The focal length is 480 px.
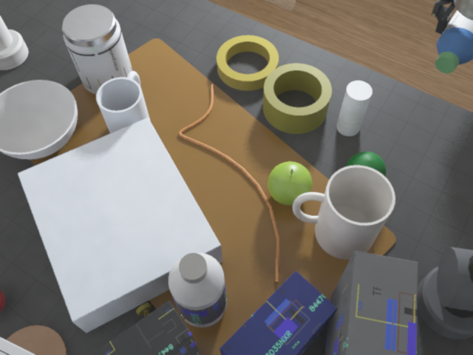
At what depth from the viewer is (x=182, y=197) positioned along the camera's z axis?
64.6cm

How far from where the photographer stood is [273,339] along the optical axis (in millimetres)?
530

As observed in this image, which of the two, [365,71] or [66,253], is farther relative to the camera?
[365,71]

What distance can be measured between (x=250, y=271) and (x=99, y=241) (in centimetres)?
20.4

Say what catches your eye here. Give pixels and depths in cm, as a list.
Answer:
- bottle [199,289]: 52.4 cm

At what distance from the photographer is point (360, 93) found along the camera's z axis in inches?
27.39

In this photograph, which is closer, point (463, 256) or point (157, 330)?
point (157, 330)

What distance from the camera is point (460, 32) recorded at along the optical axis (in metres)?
0.70

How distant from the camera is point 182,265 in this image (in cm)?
51.3

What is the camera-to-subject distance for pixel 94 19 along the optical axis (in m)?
0.73

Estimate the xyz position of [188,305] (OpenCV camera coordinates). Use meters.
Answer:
(-0.053, 0.141, 0.533)

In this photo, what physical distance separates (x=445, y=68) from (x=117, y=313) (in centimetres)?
57.6

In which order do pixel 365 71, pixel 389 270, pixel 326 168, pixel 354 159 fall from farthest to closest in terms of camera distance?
1. pixel 365 71
2. pixel 326 168
3. pixel 354 159
4. pixel 389 270

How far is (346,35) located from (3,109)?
1.67 metres

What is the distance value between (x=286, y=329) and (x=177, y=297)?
0.412ft

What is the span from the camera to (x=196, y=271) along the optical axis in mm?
510

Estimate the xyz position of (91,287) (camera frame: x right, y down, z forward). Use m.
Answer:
(-0.176, 0.133, 0.585)

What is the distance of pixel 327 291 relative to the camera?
2.094ft
